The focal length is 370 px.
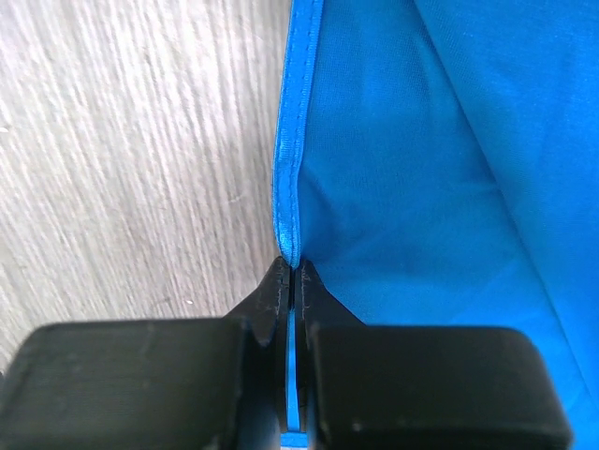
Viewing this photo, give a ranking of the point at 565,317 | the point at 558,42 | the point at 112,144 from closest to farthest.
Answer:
the point at 558,42
the point at 112,144
the point at 565,317

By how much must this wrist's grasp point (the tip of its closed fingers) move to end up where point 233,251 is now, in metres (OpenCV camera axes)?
(-0.025, -0.007, 0.000)

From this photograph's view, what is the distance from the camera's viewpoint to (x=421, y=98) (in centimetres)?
11.4

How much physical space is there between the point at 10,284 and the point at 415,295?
0.574 feet

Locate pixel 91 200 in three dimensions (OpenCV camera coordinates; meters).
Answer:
(-0.080, -0.009, 0.138)

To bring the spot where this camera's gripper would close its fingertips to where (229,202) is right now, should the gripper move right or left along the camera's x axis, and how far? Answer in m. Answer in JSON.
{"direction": "left", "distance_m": 0.024}

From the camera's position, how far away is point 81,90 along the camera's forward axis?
0.118m

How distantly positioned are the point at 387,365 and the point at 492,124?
107mm

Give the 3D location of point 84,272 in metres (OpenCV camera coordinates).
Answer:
(-0.092, 0.020, 0.155)

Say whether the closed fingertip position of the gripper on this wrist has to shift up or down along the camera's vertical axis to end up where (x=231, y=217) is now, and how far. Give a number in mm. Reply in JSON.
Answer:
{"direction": "up", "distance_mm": 21}

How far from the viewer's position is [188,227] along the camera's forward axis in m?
0.144

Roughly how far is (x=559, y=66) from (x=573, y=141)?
0.025 metres

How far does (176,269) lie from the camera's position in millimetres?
154

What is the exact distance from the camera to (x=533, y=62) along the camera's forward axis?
4.21 inches

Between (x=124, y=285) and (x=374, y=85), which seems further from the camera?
(x=124, y=285)

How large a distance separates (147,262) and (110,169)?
42mm

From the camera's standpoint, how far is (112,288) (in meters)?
0.159

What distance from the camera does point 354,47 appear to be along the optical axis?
10.7cm

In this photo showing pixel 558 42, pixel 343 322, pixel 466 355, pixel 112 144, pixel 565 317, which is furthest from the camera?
pixel 565 317

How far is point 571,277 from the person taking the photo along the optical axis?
0.468ft

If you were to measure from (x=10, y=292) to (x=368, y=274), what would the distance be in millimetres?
157

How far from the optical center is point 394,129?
11.9cm

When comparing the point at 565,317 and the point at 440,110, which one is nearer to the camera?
the point at 440,110

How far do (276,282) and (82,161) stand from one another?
0.083 meters

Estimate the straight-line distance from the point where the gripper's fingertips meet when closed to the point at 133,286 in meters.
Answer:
0.071

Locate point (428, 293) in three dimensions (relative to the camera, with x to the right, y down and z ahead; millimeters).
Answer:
(54, 29, 154)
